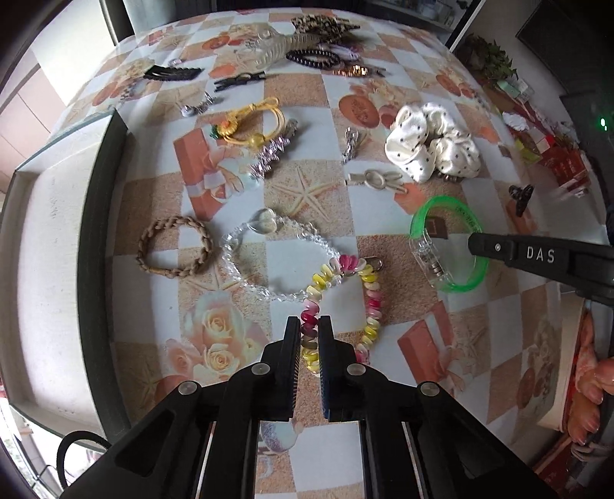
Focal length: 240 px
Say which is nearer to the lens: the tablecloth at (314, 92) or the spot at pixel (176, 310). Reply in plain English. Checking the tablecloth at (314, 92) against the spot at pixel (176, 310), the one with less depth is the spot at pixel (176, 310).
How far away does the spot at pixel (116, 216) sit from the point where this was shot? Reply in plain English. Measured from the camera, the spot at pixel (116, 216) is 14.5 cm away.
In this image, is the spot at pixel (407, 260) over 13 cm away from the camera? Yes.
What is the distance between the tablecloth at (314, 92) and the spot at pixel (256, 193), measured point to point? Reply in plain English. As the crow flies, the tablecloth at (314, 92) to the spot at pixel (256, 193) is 13.3 cm.
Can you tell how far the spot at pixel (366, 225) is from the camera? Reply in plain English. The distance from the camera to the spot at pixel (366, 225) is 17.0 cm.
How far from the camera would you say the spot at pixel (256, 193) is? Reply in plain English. The camera depth at the spot at pixel (256, 193) is 16.4 cm.
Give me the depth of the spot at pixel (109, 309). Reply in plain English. Relative to the camera, the spot at pixel (109, 309) sits at a depth of 13.1 cm.
